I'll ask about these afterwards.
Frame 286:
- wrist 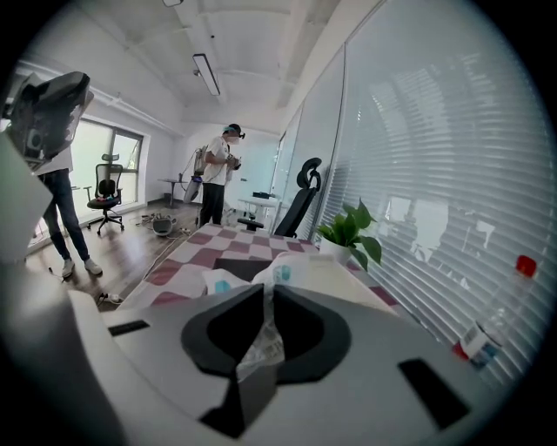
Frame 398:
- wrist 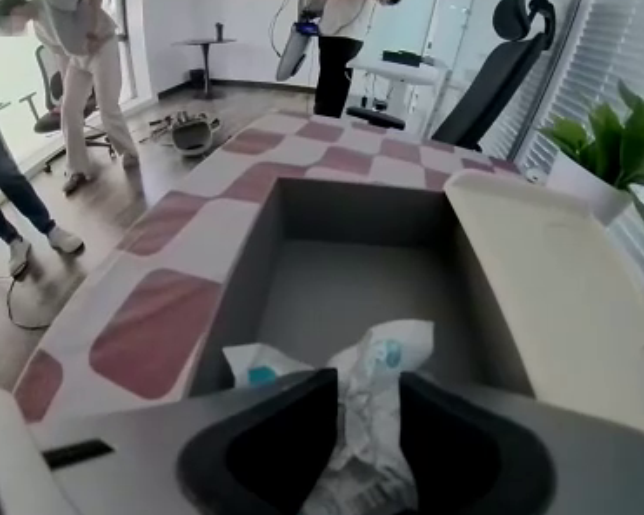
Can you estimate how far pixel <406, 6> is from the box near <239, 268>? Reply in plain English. The distance from the box near <239, 268> to pixel <406, 6> is 386.5 centimeters.
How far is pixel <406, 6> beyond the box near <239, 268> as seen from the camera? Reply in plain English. The difference in camera distance, pixel <406, 6> minus the box near <239, 268>, is 217.0 centimeters.
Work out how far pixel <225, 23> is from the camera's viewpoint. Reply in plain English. The camera depth at pixel <225, 23> is 283.4 centimeters.
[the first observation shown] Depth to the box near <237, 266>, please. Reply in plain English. The z-distance from the camera to the box near <237, 266> is 23.9 centimeters.
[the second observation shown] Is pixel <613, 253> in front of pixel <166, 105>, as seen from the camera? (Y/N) Y.
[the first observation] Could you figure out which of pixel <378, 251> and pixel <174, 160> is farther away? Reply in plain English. Of pixel <378, 251> and pixel <174, 160>, the one sitting further away is pixel <174, 160>.
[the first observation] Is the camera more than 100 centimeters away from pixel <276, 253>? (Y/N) N.
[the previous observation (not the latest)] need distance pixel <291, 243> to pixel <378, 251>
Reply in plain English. The straight-line distance between pixel <291, 243> and pixel <378, 251> is 34.0 centimeters.
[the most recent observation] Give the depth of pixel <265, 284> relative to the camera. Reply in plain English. The distance between the camera and pixel <265, 284> comes out to 16.3 centimeters.
